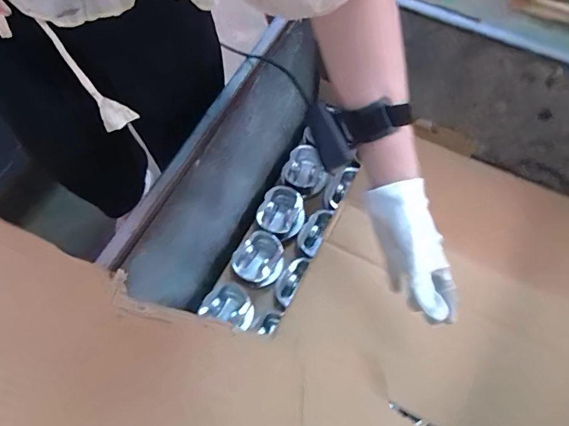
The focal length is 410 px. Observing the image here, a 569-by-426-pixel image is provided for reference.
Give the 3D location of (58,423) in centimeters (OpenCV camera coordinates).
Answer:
(-16.4, 15.3, 29.9)

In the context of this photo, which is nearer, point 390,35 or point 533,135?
point 390,35

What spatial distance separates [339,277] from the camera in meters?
0.73

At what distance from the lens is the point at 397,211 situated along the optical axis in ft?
1.37

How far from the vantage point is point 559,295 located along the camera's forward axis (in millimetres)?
689

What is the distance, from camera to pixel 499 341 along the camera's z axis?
2.197 feet

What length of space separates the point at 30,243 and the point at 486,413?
653 mm

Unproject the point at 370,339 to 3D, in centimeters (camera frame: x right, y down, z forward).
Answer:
(14.4, 21.1, 69.4)

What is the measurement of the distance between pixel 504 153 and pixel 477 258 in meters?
0.20

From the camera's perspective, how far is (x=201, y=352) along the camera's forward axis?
1.254 feet

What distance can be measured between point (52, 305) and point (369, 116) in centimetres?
33.7

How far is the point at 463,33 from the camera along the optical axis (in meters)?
0.63

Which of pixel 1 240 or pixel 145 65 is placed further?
pixel 145 65

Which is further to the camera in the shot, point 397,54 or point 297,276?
point 297,276

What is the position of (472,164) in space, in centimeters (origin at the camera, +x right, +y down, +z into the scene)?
(35.4, -9.1, 78.1)

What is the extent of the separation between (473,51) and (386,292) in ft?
1.34

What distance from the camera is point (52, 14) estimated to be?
240 mm

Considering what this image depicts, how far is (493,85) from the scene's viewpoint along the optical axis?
0.67 metres

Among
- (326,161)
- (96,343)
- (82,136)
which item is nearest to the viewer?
(96,343)

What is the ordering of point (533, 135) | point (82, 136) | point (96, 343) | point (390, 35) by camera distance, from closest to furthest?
point (96, 343) < point (390, 35) < point (533, 135) < point (82, 136)

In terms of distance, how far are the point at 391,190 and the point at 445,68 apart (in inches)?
14.76

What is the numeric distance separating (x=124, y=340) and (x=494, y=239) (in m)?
0.63

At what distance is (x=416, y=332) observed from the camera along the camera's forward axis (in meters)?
0.69
